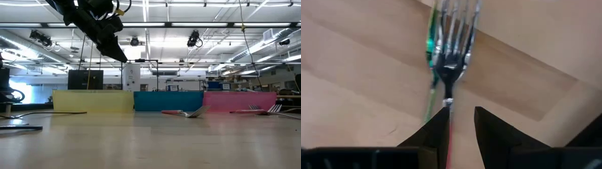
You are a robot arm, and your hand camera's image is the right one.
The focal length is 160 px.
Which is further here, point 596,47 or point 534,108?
point 534,108

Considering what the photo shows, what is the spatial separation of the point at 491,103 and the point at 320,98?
5.76 inches

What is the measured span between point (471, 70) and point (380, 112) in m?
0.087

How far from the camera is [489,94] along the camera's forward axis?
0.409ft

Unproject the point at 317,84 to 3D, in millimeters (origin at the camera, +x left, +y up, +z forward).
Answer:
(113, 0, 134)

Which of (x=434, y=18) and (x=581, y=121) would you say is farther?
(x=581, y=121)

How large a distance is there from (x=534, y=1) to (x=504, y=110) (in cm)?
7.8

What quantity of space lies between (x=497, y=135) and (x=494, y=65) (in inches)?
2.26

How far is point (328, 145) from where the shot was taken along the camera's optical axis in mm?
166

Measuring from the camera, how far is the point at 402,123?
14.5 centimetres

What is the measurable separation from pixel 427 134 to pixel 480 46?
69 millimetres

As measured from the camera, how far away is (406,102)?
134 millimetres

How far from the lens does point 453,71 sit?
116 millimetres

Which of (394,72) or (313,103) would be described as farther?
(313,103)

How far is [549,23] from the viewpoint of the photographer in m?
0.100

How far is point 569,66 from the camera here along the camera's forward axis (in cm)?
11.1

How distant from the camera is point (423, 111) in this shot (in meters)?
0.137

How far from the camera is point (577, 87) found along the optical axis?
0.117 m

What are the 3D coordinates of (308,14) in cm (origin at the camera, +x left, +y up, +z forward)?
(9.8, 4.8, 10.9)

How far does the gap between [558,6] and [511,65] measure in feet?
0.138

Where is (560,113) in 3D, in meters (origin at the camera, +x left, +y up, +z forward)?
(-0.084, -0.023, 0.127)
